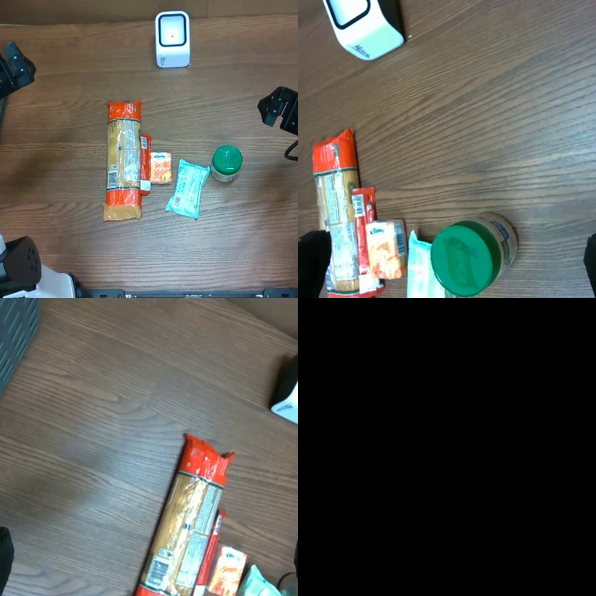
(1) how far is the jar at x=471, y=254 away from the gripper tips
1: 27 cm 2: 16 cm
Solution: 2
